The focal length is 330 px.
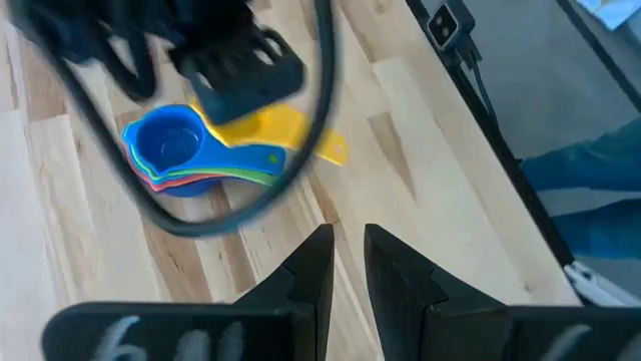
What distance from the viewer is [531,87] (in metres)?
1.474

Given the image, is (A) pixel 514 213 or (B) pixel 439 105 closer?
(A) pixel 514 213

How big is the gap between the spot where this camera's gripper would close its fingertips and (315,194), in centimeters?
24.8

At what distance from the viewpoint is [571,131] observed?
1.424 meters

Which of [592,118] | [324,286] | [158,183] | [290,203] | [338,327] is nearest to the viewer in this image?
[324,286]

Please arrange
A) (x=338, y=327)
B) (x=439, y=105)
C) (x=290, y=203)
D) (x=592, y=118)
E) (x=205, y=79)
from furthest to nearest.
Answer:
(x=592, y=118) → (x=439, y=105) → (x=290, y=203) → (x=338, y=327) → (x=205, y=79)

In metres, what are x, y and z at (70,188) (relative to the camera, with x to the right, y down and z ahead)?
(-0.259, 0.005, 0.330)

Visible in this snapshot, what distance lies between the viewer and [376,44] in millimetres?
427

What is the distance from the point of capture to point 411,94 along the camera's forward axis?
1.340 ft

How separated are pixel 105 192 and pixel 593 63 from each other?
80.44 inches

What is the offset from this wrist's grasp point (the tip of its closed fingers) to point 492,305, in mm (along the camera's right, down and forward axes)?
(21, 3, -50)

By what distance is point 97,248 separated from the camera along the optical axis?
31.6cm

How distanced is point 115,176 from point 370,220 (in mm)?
274

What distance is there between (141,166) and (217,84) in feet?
0.564

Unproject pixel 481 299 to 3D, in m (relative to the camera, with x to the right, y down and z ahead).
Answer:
(0.030, 0.022, 0.061)

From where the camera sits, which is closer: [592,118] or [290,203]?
[290,203]

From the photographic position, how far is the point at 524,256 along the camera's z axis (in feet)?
1.183

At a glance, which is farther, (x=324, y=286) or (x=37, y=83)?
(x=37, y=83)

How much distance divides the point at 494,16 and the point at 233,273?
181.2 cm

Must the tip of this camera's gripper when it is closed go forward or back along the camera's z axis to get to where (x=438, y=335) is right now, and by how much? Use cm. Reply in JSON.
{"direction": "back", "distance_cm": 5.4}

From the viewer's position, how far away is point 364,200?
36.0cm

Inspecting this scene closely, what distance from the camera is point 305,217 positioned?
0.348 m

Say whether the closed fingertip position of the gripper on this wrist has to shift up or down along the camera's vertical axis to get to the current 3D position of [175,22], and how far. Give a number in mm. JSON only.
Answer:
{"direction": "up", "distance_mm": 105}

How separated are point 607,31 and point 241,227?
2.122 meters

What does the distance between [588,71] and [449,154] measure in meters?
1.674

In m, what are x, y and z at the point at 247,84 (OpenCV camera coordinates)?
(-0.035, -0.046, 0.151)

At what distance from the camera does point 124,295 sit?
1.003ft
